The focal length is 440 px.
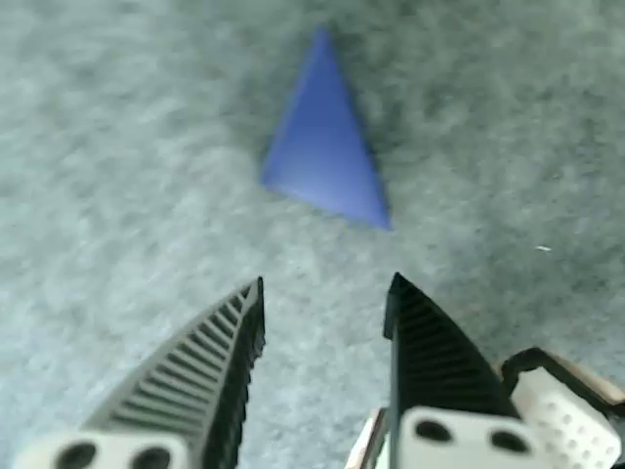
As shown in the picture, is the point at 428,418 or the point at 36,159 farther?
the point at 36,159

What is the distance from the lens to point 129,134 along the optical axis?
0.431 ft

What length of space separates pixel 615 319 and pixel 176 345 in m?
0.19

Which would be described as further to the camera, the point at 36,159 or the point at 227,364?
the point at 36,159

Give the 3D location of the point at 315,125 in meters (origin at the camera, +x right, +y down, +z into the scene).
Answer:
(0.004, -0.032, 0.133)

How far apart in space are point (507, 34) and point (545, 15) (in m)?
0.01

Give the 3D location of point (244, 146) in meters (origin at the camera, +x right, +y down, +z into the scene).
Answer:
(-0.017, -0.026, 0.136)

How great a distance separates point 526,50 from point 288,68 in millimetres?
69

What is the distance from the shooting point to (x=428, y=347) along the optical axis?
97mm

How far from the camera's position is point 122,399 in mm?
84

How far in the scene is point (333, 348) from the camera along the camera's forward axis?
0.607 feet

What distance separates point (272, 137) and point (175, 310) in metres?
0.08

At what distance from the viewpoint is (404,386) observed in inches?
3.37

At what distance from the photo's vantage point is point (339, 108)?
5.18 inches

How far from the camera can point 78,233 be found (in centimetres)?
14.8

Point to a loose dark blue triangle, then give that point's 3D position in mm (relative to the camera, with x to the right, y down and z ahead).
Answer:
(327, 150), at (8, -25, 137)

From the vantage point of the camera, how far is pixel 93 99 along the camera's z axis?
0.412 feet
